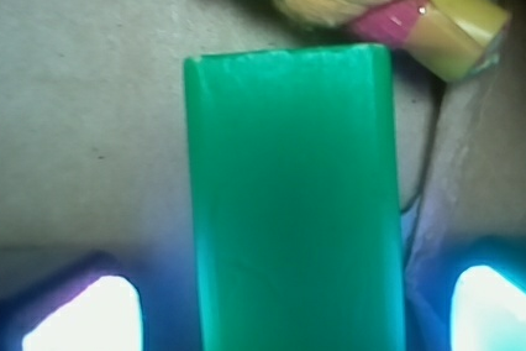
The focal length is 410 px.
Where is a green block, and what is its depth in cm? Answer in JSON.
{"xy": [290, 127], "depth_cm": 5.4}
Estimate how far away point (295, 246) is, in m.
0.05
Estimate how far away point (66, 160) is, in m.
0.07
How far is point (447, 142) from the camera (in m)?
0.07
